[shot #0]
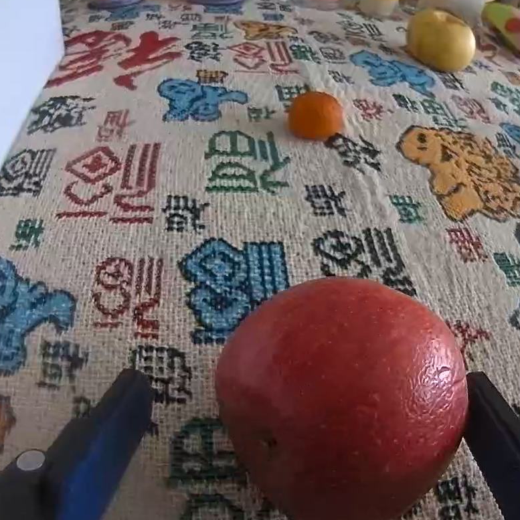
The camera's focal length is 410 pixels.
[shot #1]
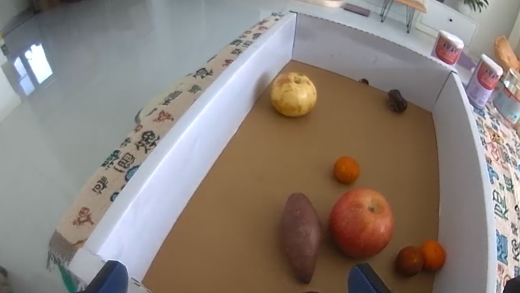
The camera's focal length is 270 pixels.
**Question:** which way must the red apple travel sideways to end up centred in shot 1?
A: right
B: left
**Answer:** B: left

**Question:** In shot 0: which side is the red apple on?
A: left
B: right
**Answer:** B: right

